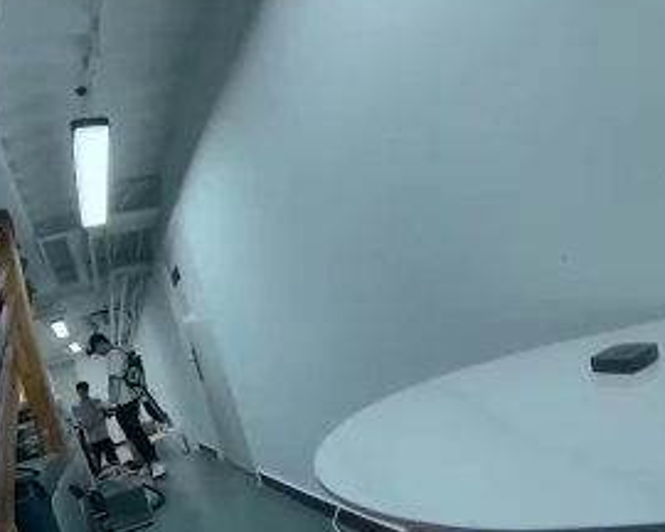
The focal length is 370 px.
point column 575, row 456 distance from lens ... 0.25m
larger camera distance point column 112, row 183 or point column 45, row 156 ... point column 112, row 183
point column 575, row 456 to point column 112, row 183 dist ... 3.33m
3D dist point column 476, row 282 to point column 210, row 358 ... 2.30m
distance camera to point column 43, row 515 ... 0.99m
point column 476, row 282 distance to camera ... 0.92m
